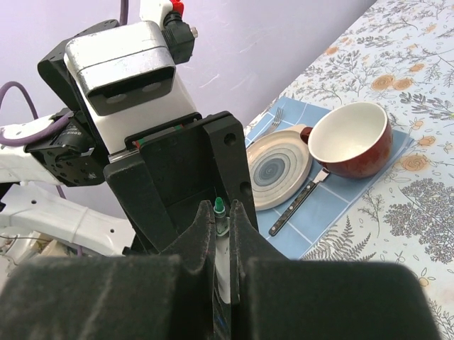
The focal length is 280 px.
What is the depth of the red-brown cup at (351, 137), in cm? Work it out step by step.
Real size ~ 11.5 cm
Edges: (334, 109), (373, 174)
Size in the image = sqrt((373 - 334)**2 + (174 - 109)**2) = 76 px
Depth = focal length * real size / size in the image = 280 * 11.5 / 76 = 42.4 cm
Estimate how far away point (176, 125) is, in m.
0.17
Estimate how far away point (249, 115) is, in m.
0.77
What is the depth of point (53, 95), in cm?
59.6
